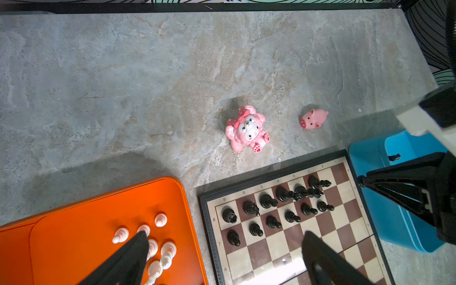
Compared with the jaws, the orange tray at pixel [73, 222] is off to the left.
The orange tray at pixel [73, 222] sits 199 mm from the camera.
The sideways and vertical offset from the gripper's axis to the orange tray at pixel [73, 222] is 187 mm left and 81 mm down.
